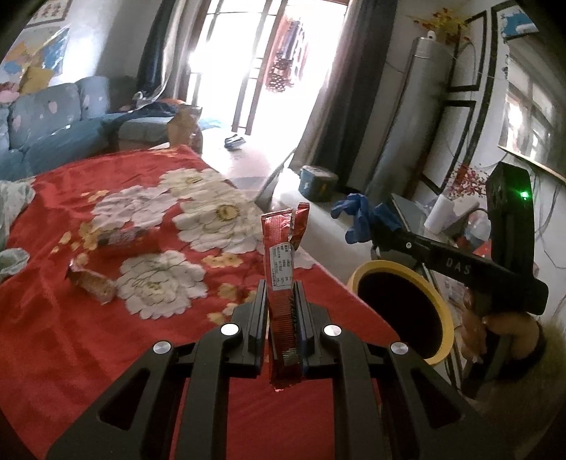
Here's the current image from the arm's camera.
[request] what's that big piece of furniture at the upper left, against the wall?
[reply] a blue tufted sofa
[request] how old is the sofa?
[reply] can't tell from a photo
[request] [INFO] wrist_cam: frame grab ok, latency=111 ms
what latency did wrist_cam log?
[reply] The wrist_cam latency was 111 ms.
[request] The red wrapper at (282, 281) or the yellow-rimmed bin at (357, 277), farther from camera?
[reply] yellow-rimmed bin
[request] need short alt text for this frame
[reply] Robot grippers tidying up wrappers in a living room
